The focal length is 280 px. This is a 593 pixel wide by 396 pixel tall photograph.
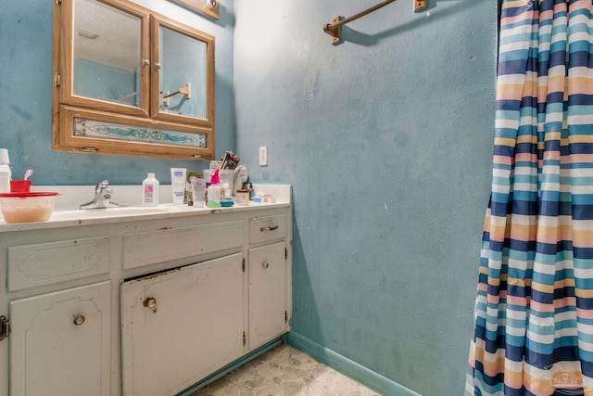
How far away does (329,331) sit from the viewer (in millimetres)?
1399

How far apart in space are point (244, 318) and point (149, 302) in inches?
18.6

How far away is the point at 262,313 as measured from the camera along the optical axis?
141cm

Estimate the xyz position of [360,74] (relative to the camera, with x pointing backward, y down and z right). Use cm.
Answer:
(-125, -56, 29)

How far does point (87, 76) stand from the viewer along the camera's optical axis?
1242 mm

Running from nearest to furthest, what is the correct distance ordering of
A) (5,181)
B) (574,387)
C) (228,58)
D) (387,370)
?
(574,387), (5,181), (387,370), (228,58)

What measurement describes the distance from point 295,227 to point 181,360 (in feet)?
2.61

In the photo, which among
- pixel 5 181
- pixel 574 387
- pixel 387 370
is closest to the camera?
pixel 574 387

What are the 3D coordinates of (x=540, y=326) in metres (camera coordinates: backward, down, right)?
(-0.76, 0.35, 0.66)

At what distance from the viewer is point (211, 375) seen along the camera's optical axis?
126cm

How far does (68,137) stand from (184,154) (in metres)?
0.52

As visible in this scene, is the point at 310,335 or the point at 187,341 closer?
the point at 187,341

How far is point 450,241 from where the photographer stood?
1.02 m

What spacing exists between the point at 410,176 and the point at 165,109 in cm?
128

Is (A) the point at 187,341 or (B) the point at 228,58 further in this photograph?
(B) the point at 228,58

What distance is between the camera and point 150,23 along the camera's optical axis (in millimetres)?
1424

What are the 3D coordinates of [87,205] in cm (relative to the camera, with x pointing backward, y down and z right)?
(-121, 3, -91)

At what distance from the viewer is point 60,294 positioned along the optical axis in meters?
0.82

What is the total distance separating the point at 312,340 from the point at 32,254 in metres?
1.23

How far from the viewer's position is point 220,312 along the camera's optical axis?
1.22 metres

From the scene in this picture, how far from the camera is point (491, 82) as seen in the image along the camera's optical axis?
921mm

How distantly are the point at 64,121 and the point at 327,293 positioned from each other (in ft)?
4.67
